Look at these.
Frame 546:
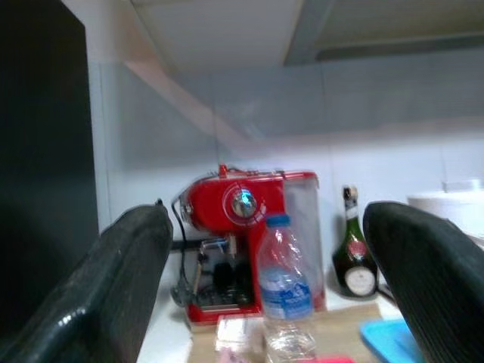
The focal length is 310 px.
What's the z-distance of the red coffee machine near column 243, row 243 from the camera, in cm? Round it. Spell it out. fifty-nine centimetres
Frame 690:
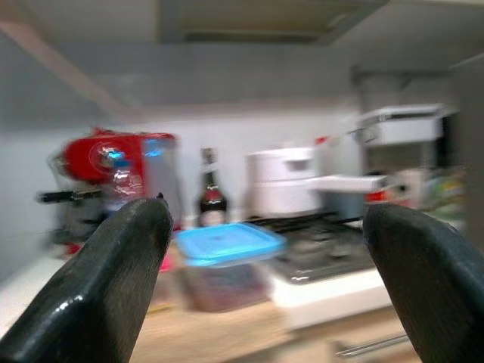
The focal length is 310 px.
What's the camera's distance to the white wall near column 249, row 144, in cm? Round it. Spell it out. ninety-two centimetres
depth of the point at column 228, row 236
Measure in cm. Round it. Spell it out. forty-eight centimetres
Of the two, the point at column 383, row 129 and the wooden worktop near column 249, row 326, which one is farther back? the point at column 383, row 129
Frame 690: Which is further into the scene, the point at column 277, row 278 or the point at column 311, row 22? the point at column 311, row 22
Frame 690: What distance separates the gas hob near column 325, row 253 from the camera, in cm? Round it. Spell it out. fifty-seven centimetres
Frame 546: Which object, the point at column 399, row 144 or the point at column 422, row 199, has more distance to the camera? the point at column 399, row 144
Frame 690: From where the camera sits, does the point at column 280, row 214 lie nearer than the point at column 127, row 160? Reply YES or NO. NO
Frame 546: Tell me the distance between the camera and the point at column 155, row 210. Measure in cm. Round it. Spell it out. nine centimetres
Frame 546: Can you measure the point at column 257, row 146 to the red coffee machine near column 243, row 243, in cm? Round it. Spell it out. twenty-seven centimetres
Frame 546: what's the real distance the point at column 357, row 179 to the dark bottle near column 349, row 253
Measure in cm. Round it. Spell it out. twenty-one centimetres
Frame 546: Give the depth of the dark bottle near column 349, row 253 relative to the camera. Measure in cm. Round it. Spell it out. sixty-three centimetres
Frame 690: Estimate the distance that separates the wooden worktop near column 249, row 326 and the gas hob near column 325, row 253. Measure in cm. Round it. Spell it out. twenty-four centimetres
